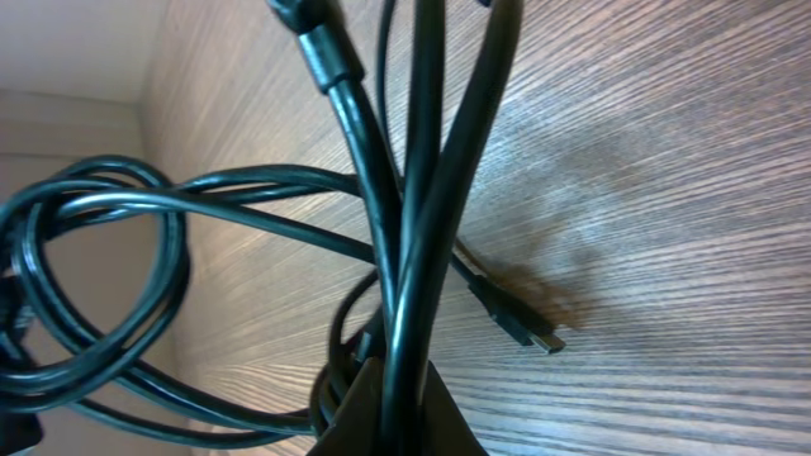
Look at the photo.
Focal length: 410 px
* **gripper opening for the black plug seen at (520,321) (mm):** 16
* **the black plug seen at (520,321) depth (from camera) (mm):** 190
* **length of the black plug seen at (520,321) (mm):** 51
